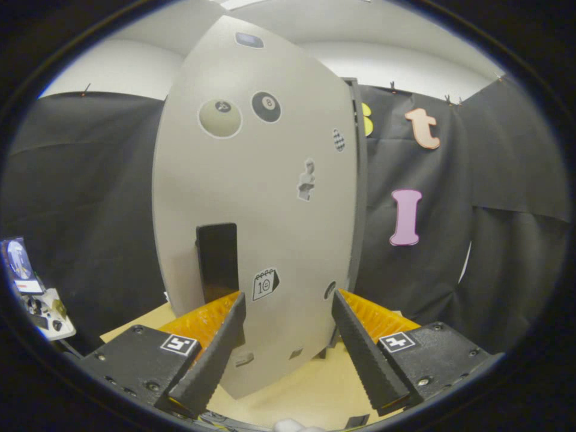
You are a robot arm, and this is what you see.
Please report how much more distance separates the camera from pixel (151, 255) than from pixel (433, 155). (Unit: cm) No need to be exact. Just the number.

20

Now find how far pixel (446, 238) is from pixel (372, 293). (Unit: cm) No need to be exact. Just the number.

55

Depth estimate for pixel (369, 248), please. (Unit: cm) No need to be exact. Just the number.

95

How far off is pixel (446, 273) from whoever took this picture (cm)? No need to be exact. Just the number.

81

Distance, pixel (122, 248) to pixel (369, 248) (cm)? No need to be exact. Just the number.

143

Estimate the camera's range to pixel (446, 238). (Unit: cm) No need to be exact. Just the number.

81

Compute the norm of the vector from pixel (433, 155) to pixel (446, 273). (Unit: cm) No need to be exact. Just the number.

76

